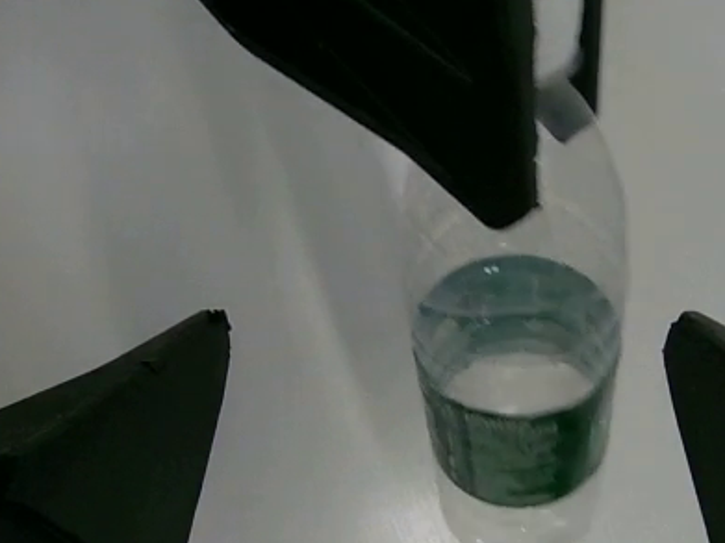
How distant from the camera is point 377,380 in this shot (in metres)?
0.483

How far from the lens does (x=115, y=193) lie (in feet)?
1.672

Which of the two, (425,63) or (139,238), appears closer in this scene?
(425,63)

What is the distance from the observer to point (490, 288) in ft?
0.577

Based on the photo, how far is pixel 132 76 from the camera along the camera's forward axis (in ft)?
1.733

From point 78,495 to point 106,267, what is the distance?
16.65 inches

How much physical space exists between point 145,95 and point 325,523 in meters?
0.312

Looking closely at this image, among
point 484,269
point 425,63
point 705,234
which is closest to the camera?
point 425,63

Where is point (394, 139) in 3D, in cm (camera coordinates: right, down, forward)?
(0.7, -2.8, 15.4)

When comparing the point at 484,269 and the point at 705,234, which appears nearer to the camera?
the point at 484,269

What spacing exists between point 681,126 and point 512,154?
0.448m

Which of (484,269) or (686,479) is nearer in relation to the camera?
(484,269)

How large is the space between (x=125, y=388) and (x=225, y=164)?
419 millimetres

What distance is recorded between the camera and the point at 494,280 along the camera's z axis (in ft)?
0.574

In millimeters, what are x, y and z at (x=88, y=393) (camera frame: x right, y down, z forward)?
(-37, 17, 108)

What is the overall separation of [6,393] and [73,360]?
42 millimetres

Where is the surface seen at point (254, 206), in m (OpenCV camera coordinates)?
(-0.072, -0.045, 0.508)

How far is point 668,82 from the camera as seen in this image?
534 mm

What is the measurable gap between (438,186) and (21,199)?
1.370ft

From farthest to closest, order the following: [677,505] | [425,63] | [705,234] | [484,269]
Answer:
[705,234]
[677,505]
[484,269]
[425,63]

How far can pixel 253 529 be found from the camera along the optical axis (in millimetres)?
464

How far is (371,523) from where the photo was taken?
0.464 meters

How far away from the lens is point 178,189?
51.0 centimetres
